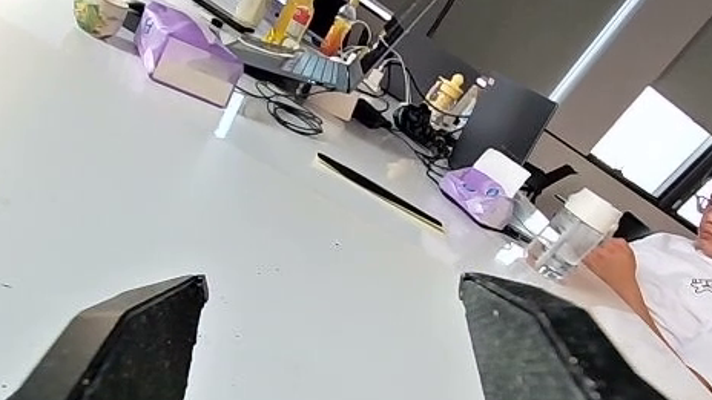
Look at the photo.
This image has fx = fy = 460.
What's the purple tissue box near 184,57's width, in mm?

Roughly 77 mm.

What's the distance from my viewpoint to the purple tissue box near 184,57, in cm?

52.3 cm, roughly.

